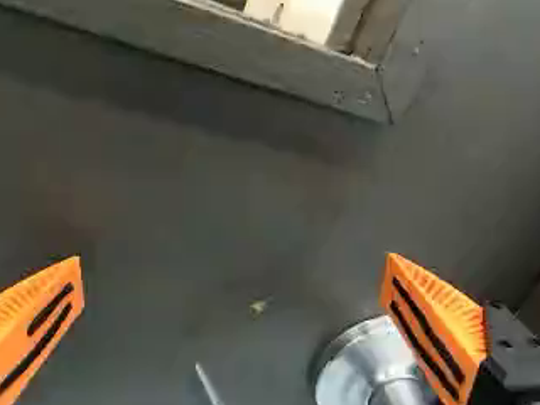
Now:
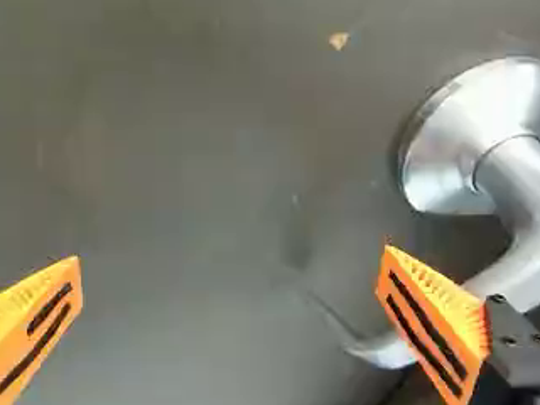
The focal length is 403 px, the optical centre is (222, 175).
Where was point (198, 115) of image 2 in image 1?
[159, 351]
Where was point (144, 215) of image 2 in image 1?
out of view
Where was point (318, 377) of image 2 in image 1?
out of view
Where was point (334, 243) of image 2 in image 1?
out of view
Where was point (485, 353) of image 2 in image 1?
on the gripper
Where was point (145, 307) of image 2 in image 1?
out of view
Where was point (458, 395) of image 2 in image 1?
on the gripper
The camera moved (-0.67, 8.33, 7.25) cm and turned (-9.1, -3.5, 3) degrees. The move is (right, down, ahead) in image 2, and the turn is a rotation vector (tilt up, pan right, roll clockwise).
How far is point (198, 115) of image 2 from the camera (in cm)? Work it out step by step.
Same point in image 1: (159, 351)
Lens distortion: small
With the camera's turn undone = (159, 351) rotated by (9.1, 3.5, -3) degrees = (194, 280)
Shift in y = 280 - 115 = 165 px
Pixels from centre = 280 - 175 = 105 px
Depth = (focal length · move down - pixels from centre · move ahead) / shift = (403 · 8.33 - 105 · 7.25) / 165 = (3356.99 - 761.25) / 165 = 2595.74 / 165 = 15.7 cm
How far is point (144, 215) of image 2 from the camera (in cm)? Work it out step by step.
Same point in image 1: out of view, so can't triangulate
Estimated depth ≈ 18.0 cm
